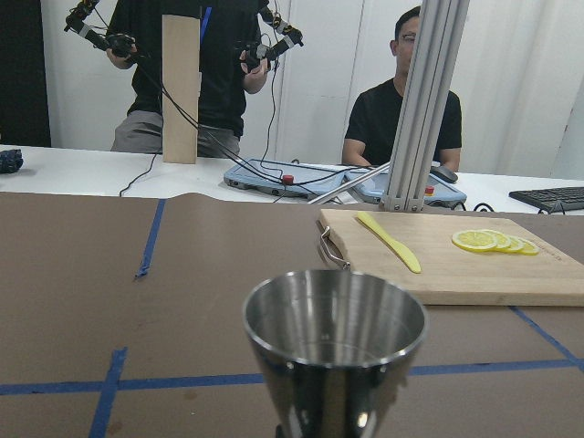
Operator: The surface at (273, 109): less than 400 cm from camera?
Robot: Yes
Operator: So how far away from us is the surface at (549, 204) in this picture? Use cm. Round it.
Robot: 121
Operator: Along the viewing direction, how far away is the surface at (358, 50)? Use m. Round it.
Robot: 2.49
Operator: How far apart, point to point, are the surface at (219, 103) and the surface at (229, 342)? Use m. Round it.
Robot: 1.32
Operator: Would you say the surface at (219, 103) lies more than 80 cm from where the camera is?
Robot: Yes
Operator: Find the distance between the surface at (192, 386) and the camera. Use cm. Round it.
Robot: 31
